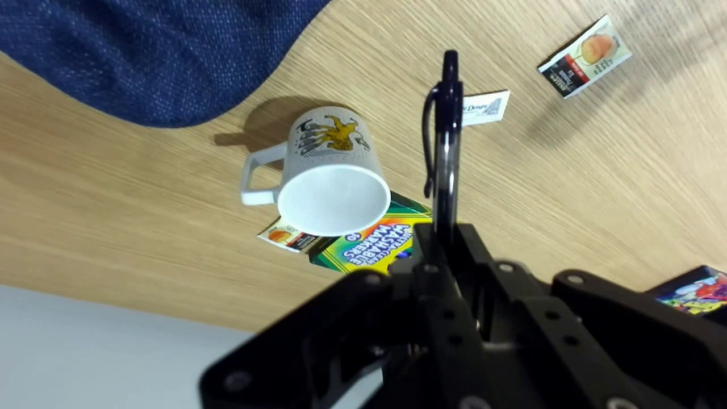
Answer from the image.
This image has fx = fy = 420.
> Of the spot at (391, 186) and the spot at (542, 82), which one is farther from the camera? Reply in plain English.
Given the spot at (542, 82) and the spot at (391, 186), the farther one from the lens is the spot at (391, 186).
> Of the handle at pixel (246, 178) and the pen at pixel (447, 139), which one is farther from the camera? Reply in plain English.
Given the pen at pixel (447, 139) and the handle at pixel (246, 178), the farther one from the lens is the handle.
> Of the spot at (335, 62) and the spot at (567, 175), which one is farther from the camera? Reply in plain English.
Given the spot at (567, 175) and the spot at (335, 62), the farther one from the lens is the spot at (567, 175).
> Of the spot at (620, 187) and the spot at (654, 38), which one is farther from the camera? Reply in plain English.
Given the spot at (654, 38) and the spot at (620, 187), the farther one from the lens is the spot at (620, 187).
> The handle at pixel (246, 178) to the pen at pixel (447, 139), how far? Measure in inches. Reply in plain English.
The actual distance between the handle at pixel (246, 178) and the pen at pixel (447, 139) is close to 10.8 inches.
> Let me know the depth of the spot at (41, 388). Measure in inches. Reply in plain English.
From where the picture was taken, the spot at (41, 388) is about 21.3 inches away.
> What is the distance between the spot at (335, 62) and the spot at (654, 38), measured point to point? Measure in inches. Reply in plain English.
The direct distance between the spot at (335, 62) and the spot at (654, 38) works out to 10.8 inches.
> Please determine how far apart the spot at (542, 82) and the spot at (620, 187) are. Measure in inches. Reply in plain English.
The distance separating the spot at (542, 82) and the spot at (620, 187) is roughly 9.2 inches.
